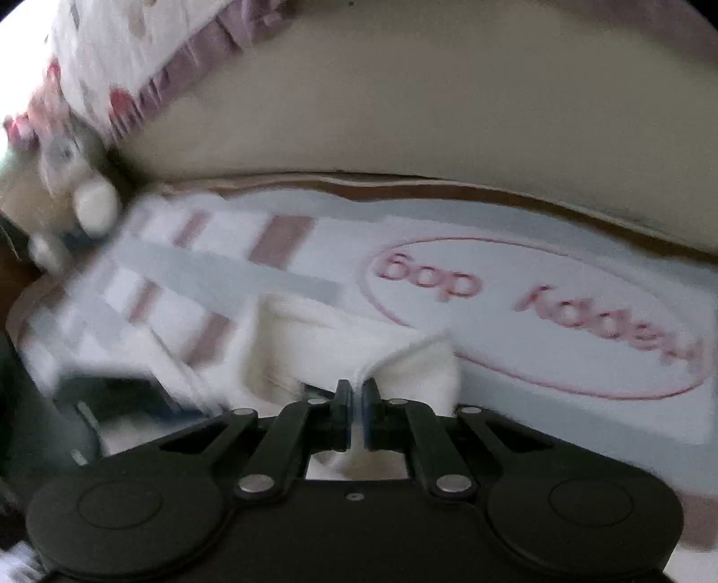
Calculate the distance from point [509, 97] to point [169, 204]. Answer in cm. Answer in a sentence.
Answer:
In the real scene, point [509, 97] and point [169, 204] are separated by 42.1 centimetres, point to point.
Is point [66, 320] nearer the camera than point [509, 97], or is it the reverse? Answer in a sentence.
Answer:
Comparing how far point [66, 320] and point [509, 97] are from the camera, the nearer is point [509, 97].
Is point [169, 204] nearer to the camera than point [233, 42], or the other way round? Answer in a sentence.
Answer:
In this photo, of point [233, 42] and point [169, 204], the one closer to the camera is point [233, 42].
